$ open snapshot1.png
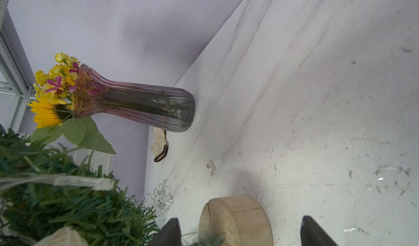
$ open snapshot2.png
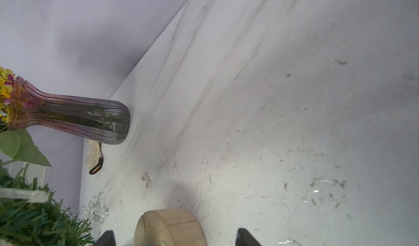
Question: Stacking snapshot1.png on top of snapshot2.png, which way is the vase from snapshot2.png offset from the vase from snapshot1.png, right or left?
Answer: left

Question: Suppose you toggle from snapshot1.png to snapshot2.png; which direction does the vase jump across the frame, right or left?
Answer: left

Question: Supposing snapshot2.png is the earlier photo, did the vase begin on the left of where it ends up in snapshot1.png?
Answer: yes

